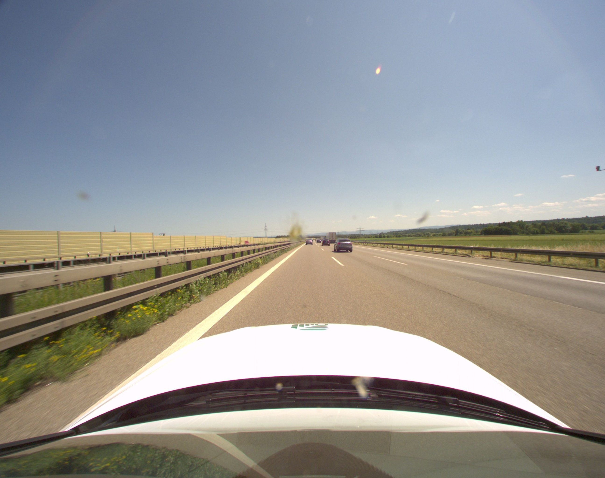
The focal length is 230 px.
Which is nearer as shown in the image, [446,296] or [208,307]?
[208,307]

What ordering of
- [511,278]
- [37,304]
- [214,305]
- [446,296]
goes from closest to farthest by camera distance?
1. [37,304]
2. [214,305]
3. [446,296]
4. [511,278]

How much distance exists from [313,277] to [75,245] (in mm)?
33002

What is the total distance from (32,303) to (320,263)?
1184 centimetres

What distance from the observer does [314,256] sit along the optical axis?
66.9 feet

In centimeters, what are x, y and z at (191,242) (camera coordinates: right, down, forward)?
(-2705, 103, 5319)

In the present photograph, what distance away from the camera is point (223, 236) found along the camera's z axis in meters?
72.5

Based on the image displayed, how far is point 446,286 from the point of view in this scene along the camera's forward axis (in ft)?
23.3

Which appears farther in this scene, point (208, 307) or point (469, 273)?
point (469, 273)

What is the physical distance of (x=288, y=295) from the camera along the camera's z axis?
6.15m

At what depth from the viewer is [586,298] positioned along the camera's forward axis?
5481 millimetres

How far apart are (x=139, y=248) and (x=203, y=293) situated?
39.4 m

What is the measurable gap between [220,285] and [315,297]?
3.35 m

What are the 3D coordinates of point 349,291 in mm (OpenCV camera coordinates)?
(1243, 1529, 6525)

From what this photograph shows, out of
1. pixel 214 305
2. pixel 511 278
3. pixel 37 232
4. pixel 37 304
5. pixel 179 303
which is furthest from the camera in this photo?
pixel 37 232

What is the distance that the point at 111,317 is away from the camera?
4351mm

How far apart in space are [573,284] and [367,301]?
7.14 m

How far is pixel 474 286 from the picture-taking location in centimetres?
700

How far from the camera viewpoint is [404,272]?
9.81m

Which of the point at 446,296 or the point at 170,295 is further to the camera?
the point at 446,296

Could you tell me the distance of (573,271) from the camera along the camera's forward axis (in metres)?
9.81

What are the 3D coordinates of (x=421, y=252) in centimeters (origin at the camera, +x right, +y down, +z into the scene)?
(1208, 152, 2387)

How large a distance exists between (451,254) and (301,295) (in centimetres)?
1846
